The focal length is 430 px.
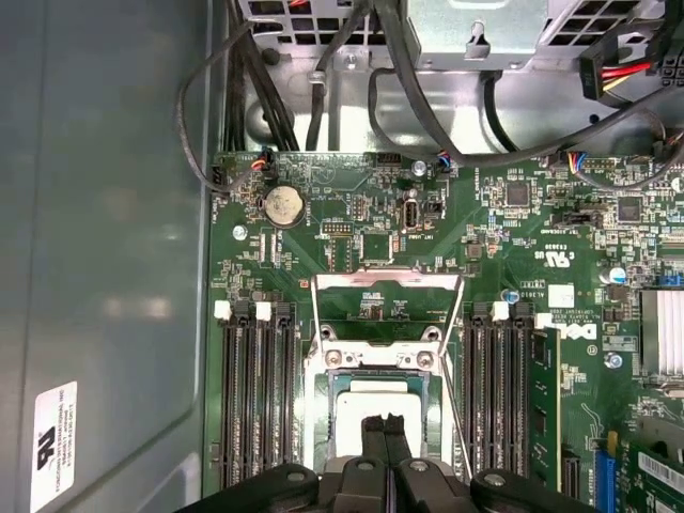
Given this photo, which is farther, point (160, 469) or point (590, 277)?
point (590, 277)

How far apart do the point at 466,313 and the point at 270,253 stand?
107 millimetres

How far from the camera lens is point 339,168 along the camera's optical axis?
22.6cm

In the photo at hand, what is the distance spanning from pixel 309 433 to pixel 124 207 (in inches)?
5.55

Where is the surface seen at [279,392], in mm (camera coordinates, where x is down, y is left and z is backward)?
(66, 31, -219)

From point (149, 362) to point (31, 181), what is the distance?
3.42 inches

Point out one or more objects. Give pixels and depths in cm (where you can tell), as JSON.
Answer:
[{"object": "cpu cover", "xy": [363, 280], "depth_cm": 21.8}, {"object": "thin wire locking lever", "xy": [454, 408]}]

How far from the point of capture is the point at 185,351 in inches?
8.01

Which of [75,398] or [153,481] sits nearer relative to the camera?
[75,398]

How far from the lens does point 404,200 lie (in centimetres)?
22.2

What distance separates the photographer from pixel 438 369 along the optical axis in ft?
0.707

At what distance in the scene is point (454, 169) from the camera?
224 mm

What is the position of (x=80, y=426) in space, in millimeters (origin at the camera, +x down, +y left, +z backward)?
(48, 77, -124)

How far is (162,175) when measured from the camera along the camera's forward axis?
177 millimetres

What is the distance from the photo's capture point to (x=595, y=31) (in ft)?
0.713

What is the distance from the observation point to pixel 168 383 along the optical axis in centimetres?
18.5

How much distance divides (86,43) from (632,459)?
26.9cm

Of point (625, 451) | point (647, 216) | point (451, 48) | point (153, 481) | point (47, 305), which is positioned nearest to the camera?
point (47, 305)
